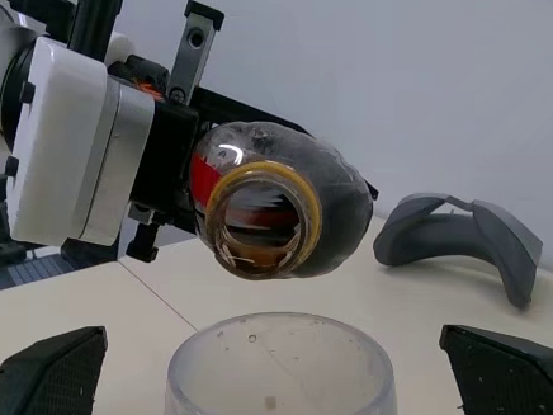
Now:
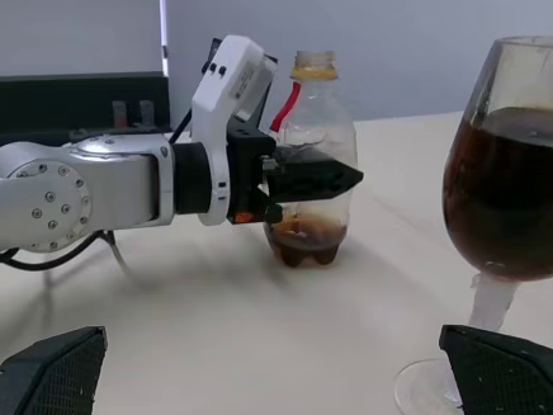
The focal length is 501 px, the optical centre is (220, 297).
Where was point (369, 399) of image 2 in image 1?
out of view
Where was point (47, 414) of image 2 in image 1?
on the gripper
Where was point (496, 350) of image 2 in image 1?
on the gripper
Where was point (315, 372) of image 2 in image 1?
out of view
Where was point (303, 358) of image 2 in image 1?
out of view
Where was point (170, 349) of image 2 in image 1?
out of view
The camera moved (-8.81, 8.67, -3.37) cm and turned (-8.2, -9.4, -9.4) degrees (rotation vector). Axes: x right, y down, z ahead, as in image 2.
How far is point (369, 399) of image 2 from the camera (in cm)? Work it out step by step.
In image 1: out of view, so can't triangulate
Estimated depth ≈ 27.8 cm
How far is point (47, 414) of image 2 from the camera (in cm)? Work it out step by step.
In image 1: it moves with the camera, so can't triangulate
Estimated depth ≈ 7.3 cm
